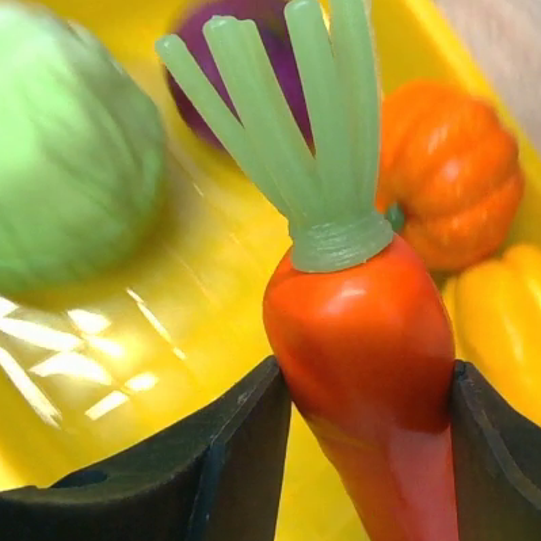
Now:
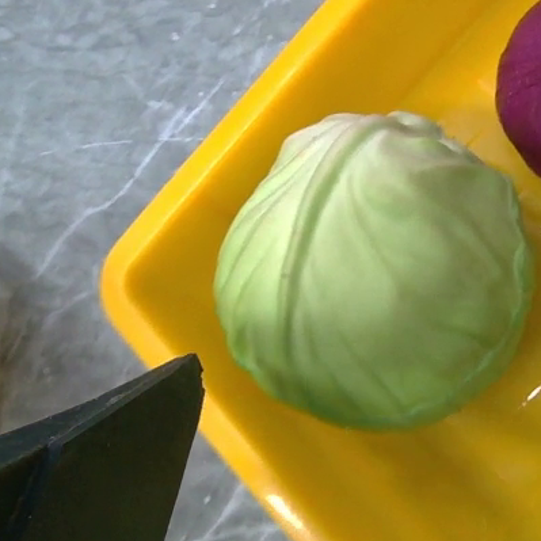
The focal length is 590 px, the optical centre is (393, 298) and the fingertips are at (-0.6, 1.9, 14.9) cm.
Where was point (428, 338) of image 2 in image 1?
[61, 194]
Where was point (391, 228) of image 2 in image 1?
[47, 97]
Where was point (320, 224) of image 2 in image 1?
out of view
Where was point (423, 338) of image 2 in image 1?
[56, 192]
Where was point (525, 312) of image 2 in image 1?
[149, 208]
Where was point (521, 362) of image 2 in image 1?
[142, 253]
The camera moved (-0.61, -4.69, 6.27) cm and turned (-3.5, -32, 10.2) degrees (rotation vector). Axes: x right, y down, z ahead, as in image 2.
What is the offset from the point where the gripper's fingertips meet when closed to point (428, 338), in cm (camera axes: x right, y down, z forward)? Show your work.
Same point in image 1: (61, 194)
Lens distortion: small
Corrected for the turn = (61, 194) rotated by (3.5, 32, -10.2) degrees = (403, 198)
Disparity in y = 198 − 338 = -140 px
Pixels from centre = 198 − 298 = -100 px
Depth = (focal length × move down − pixels from centre × move ahead) / disparity = (590 × (-4.69) − (-100) × 6.27) / (-140) = (-2767.1 − (-627)) / (-140) = -2140.1 / (-140) = 15.3 cm
Right of the camera = (x − centre x) × depth / focal length = (428 − 393) × 15.3 / 590 = 0.9 cm
Down from the camera = (y − centre y) × depth / focal length = (338 − 298) × 15.3 / 590 = 1.0 cm
Offset = (right, down, depth) − fingertips = (0.9, 1.0, 15.3) − (-0.6, 1.9, 14.9) = (1.5, -0.9, 0.4) cm
Between the fingers? maybe
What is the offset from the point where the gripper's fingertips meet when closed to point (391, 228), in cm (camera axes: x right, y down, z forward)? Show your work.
Same point in image 1: (47, 97)
Lens distortion: small
Corrected for the turn = (47, 97) rotated by (3.5, 32, -10.2) degrees = (378, 118)
Disparity in y = 118 − 228 = -110 px
Pixels from centre = 118 − 298 = -180 px
Depth = (focal length × move down − pixels from centre × move ahead) / disparity = (590 × (-4.69) − (-180) × 6.27) / (-110) = (-2767.1 − (-1128.6)) / (-110) = -1638.5 / (-110) = 14.9 cm
Right of the camera = (x − centre x) × depth / focal length = (391 − 393) × 14.9 / 590 = -0.1 cm
Down from the camera = (y − centre y) × depth / focal length = (228 − 298) × 14.9 / 590 = -1.8 cm
Offset = (right, down, depth) − fingertips = (-0.1, -1.8, 14.9) − (-0.6, 1.9, 14.9) = (0.5, -3.7, 0.0) cm
Between the fingers? no
